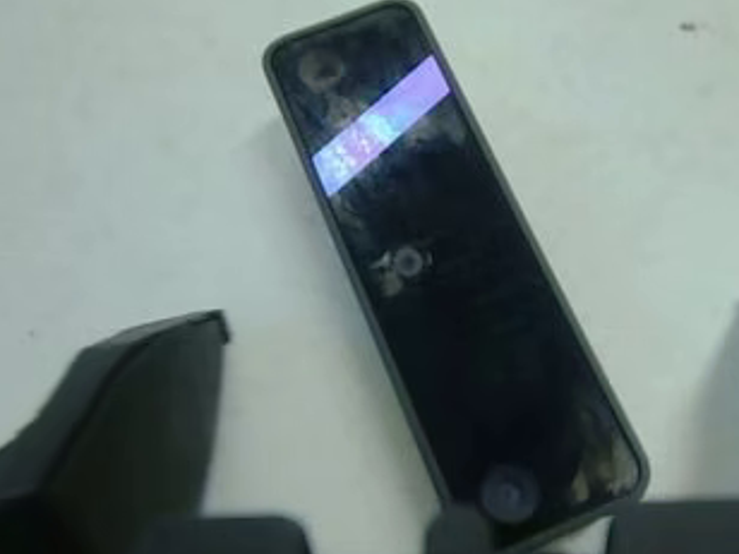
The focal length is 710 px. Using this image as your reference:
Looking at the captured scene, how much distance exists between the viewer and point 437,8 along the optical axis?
0.140 m

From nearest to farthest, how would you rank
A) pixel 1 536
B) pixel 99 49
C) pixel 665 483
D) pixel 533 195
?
1. pixel 1 536
2. pixel 665 483
3. pixel 533 195
4. pixel 99 49

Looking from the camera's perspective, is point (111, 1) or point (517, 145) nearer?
point (517, 145)

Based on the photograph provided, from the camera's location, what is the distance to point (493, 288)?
10.0 centimetres

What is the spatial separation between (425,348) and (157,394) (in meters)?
0.036

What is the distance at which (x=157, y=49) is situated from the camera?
14.6 cm

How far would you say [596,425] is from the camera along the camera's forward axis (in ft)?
0.299

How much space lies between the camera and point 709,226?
0.114 meters

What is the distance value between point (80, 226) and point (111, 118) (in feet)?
0.072

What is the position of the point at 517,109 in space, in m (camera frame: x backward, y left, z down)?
(-0.129, -0.027, -0.030)

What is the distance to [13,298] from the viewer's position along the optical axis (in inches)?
5.08

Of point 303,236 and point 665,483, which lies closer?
point 665,483

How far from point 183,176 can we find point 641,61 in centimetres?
8.5

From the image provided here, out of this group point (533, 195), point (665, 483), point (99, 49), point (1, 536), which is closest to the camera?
point (1, 536)

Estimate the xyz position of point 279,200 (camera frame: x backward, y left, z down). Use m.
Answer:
(-0.129, 0.015, -0.013)

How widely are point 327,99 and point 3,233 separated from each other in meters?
0.063

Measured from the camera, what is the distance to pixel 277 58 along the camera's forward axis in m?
0.121

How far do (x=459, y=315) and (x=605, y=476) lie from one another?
0.030 metres

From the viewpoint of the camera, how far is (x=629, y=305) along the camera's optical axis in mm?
110

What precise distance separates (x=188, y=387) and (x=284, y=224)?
1.35 inches

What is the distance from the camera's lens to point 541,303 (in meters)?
0.098

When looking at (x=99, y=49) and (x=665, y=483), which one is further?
(x=99, y=49)

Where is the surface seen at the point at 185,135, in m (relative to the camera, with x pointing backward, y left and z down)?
(-0.137, 0.032, -0.025)
